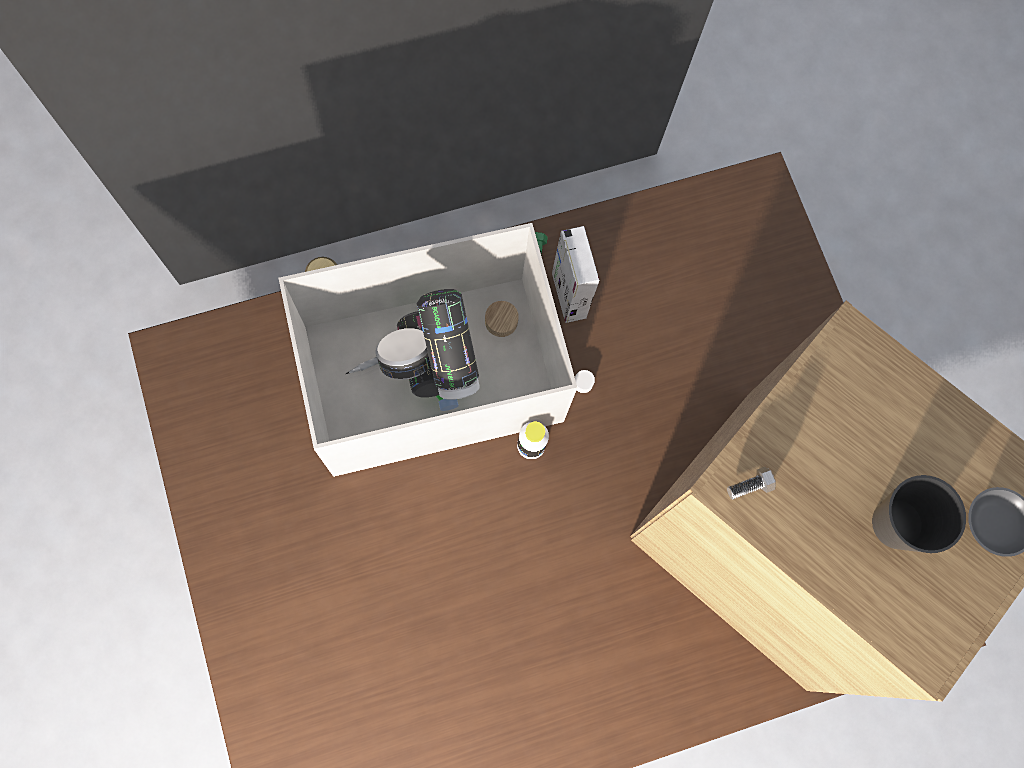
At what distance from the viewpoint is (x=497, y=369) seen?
1.719 metres

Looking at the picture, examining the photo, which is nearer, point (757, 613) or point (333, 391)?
point (757, 613)

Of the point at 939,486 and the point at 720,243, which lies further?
the point at 720,243

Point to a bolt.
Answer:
(754, 483)

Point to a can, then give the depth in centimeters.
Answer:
[403, 354], 153.1 centimeters

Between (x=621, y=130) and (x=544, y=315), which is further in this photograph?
(x=621, y=130)

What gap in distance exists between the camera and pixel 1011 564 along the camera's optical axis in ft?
3.958

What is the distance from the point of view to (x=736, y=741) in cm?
221.2

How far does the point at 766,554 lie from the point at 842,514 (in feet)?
0.338

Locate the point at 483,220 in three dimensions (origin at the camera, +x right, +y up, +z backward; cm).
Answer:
(-6.8, 39.0, -249.6)

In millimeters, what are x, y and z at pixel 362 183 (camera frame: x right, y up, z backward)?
(-318, 427, -2227)

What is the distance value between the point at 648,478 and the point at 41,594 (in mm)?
1372

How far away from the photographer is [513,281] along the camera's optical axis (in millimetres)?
1760

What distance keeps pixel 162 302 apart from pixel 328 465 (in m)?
1.034

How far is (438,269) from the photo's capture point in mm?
1625

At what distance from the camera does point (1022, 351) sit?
2.466 m

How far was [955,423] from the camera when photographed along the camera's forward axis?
124.8cm

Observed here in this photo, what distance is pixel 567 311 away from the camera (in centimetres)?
170.1

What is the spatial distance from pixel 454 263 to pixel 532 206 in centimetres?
93.5
